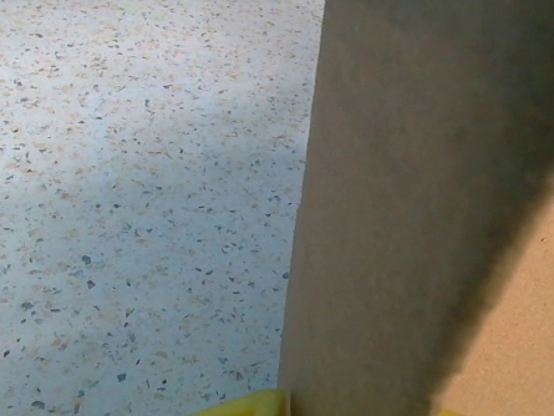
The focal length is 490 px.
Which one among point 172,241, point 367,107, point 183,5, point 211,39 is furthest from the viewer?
point 183,5

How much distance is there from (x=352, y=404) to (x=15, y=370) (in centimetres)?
14.6

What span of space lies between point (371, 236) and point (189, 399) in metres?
0.131

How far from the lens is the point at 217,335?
7.18 inches

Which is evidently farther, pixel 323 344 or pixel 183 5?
pixel 183 5

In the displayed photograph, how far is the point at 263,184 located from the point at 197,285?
0.214 ft

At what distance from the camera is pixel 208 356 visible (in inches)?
6.94

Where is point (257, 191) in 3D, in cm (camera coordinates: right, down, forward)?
(-0.9, -0.8, 23.5)

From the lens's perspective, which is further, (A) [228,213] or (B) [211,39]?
(B) [211,39]

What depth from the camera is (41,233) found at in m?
0.202

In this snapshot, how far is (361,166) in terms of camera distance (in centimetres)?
6.1

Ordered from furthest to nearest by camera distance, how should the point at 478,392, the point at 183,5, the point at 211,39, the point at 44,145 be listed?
1. the point at 183,5
2. the point at 211,39
3. the point at 44,145
4. the point at 478,392

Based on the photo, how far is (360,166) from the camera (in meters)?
0.061

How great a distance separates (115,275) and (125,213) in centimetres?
3.2

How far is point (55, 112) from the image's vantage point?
0.251m

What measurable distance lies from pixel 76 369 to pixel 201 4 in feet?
0.863

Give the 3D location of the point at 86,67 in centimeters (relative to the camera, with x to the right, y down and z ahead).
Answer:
(-10.3, -7.6, 27.9)

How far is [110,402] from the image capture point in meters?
0.161

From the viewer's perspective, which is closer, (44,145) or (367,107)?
(367,107)

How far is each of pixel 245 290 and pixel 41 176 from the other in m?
0.105

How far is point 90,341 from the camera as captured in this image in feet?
0.573

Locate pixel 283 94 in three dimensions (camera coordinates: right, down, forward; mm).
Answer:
(4, -67, 291)

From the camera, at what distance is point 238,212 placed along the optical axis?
22.5cm
